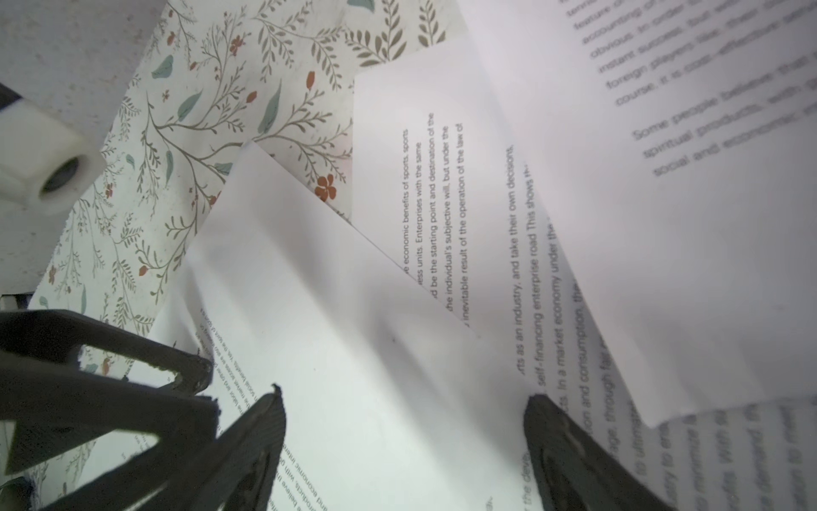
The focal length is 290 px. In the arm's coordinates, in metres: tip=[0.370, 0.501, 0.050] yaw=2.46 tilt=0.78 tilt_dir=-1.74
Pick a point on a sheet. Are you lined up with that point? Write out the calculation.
Sheet: pixel (449, 210)
Where the gripper would land, going straight down: (427, 394)
Offset right in the image ≈ 0.012 m
Offset up in the image ≈ 0.069 m
Image right, in the arm's axes = (cos(yaw), sin(yaw)) = (cos(2.46), sin(2.46)) = (-0.777, 0.630)
Image up, in the arm's axes = (-sin(yaw), cos(yaw)) = (-0.630, -0.777)
Move = offset right × image right + offset up × image up = 0.012 × (-0.777, 0.630) + 0.069 × (-0.630, -0.777) = (-0.053, -0.046) m
Goal = tip + move = (0.370, 0.501) + (-0.053, -0.046) = (0.317, 0.455) m
Distance to move = √((-0.053)² + (-0.046)²) = 0.070 m
Lined up (within 0.02 m)? 0.070 ≥ 0.02, so no
